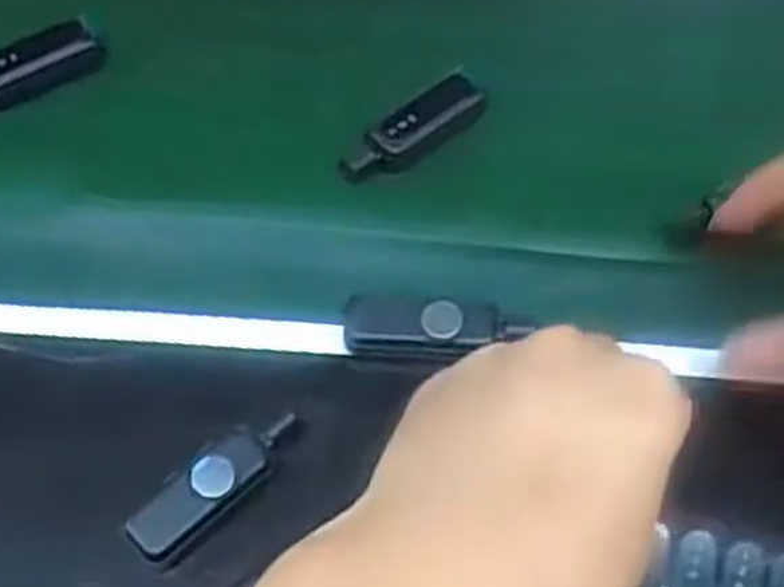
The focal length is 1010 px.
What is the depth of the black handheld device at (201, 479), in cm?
29.0
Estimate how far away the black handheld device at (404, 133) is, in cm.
34.6
